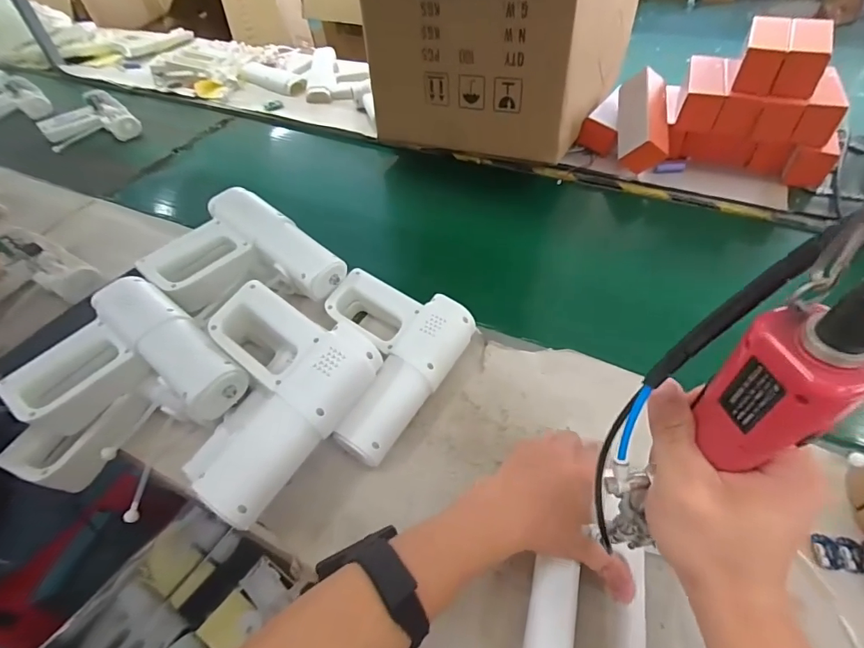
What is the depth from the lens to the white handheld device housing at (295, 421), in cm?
47.6
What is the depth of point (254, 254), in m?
0.553
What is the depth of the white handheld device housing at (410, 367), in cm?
55.9
